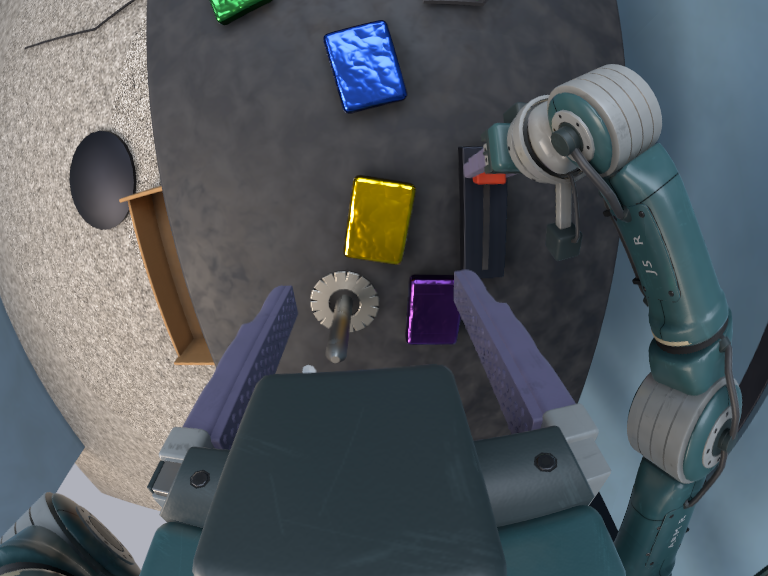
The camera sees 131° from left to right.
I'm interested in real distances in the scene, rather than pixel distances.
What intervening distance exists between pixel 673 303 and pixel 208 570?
0.232m

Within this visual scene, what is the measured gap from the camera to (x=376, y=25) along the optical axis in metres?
0.310

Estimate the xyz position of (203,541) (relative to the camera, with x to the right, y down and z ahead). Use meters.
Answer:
(-0.019, 0.026, 0.024)

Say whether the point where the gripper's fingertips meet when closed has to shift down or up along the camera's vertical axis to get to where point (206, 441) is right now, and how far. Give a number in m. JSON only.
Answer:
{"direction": "down", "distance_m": 0.038}

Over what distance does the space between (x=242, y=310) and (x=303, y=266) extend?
12.9cm

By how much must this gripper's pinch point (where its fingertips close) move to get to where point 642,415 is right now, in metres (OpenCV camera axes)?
(0.193, 0.090, 0.012)

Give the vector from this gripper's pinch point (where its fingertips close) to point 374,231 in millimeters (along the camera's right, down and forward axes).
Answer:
(-7, -74, 252)

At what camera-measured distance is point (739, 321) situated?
422 millimetres

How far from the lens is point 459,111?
1.249 ft

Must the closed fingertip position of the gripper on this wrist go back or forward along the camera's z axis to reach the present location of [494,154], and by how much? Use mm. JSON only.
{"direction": "forward", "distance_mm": 80}

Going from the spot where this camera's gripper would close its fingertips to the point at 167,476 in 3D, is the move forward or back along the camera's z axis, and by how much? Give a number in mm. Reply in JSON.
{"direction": "back", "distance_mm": 109}

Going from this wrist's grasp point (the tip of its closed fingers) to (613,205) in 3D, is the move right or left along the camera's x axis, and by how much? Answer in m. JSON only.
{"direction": "right", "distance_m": 0.133}

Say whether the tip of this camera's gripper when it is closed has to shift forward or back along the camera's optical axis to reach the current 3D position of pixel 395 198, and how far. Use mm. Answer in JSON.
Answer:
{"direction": "forward", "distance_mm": 235}

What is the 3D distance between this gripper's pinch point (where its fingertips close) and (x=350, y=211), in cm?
26.4

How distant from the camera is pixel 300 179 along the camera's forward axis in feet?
1.358

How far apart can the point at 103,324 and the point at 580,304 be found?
1998mm

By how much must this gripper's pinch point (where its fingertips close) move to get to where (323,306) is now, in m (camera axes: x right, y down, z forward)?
(-0.084, 0.025, 0.318)

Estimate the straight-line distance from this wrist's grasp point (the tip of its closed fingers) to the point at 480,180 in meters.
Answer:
0.271

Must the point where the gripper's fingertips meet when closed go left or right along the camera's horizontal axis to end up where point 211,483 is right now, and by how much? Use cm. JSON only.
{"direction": "left", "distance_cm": 2.9}

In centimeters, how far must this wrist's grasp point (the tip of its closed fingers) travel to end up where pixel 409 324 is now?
32.0
